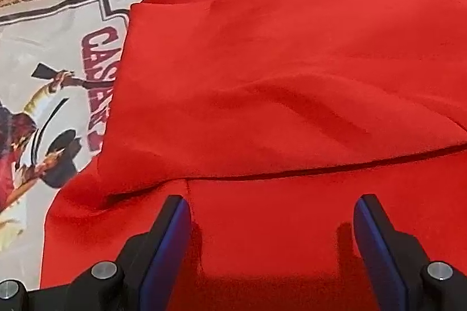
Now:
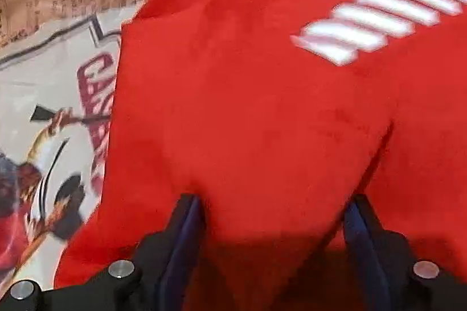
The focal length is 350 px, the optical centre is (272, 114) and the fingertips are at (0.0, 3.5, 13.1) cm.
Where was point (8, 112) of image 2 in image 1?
[10, 66]
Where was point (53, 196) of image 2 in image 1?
[46, 147]
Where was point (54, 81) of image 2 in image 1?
[58, 44]
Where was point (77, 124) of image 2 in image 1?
[78, 86]
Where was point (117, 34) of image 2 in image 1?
[124, 13]
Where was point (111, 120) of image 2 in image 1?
[111, 89]
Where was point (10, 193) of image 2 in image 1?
[1, 139]
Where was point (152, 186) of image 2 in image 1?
[145, 155]
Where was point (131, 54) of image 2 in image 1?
[136, 36]
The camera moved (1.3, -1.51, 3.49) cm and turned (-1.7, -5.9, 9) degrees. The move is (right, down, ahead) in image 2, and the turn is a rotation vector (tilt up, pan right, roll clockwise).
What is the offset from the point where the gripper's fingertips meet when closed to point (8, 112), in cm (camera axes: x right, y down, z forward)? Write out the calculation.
In image 1: (10, 66)
Lens distortion: large, but it has little effect on this depth
Corrected for the turn = (10, 66) rotated by (1.7, 5.9, -9) degrees = (57, 95)
Disparity in x = 57 - 8 = 49 px
Pixels from centre = 57 - 272 = -215 px
Depth = (focal length · move right - pixels from centre · move ahead) / disparity = (350 · 1.3 - (-215) · 3.49) / 49 = (455 - (-750.35)) / 49 = 1205.35 / 49 = 24.6 cm
Right of the camera ≈ -23.4 cm
Down from the camera ≈ -0.1 cm
From the fingertips = (right, down, depth) - fingertips = (-23.4, -0.1, 24.6) - (0.0, 3.5, 13.1) = (-23.4, -3.6, 11.5) cm
Would closing now pinch that exact spot? no
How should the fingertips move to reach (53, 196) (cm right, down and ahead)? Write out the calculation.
In image 1: (46, 147)
Lens distortion: large, but it has little effect on this depth
Corrected for the turn = (46, 147) rotated by (1.7, 5.9, -9) degrees = (101, 165)
Disparity in x = 101 - 53 = 48 px
Pixels from centre = 101 - 272 = -171 px
Depth = (focal length · move right - pixels from centre · move ahead) / disparity = (350 · 1.3 - (-171) · 3.49) / 48 = (455 - (-596.79)) / 48 = 1051.79 / 48 = 21.9 cm
Right of the camera ≈ -16.4 cm
Down from the camera ≈ 6.1 cm
From the fingertips = (right, down, depth) - fingertips = (-16.4, 6.1, 21.9) - (0.0, 3.5, 13.1) = (-16.4, 2.6, 8.8) cm
Would closing now pinch that exact spot? no
